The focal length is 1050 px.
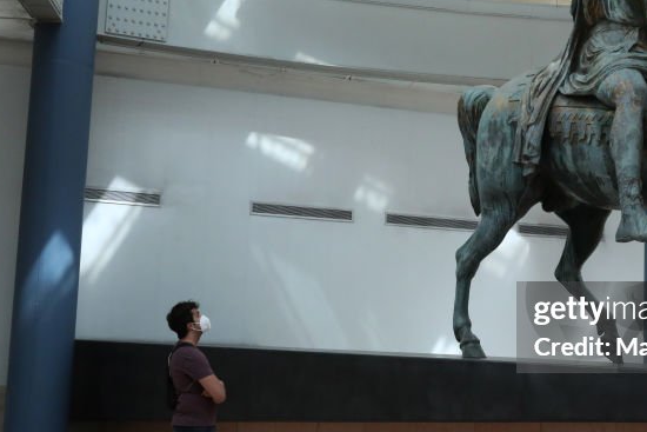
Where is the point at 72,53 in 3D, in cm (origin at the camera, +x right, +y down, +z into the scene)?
(-285, -185, 1209)

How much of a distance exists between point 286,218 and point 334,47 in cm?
249

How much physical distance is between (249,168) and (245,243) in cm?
104

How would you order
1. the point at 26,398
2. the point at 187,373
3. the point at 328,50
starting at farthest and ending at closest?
the point at 328,50 → the point at 26,398 → the point at 187,373

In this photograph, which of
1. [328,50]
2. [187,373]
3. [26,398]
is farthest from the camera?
[328,50]

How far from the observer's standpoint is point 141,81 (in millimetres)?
14366

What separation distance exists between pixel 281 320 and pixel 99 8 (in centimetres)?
479

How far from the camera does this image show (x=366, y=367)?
7.16 m

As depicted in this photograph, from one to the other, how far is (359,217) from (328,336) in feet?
5.74

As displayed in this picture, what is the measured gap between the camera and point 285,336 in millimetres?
14504

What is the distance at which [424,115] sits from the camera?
15490 millimetres

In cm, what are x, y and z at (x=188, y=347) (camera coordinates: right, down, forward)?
(-77, 76, 611)

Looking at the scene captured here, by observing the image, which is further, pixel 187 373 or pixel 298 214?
pixel 298 214

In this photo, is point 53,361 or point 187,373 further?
point 53,361

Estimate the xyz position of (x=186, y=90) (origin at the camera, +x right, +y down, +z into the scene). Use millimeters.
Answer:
(-1878, -1735, 14538)

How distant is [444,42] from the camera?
14.2 metres

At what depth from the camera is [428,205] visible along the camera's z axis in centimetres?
1534

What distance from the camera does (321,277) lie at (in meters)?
14.8

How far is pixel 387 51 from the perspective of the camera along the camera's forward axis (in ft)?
46.4

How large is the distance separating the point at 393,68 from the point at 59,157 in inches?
182

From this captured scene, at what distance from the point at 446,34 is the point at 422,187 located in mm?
2351

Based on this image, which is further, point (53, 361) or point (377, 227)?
point (377, 227)

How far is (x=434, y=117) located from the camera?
15549 mm
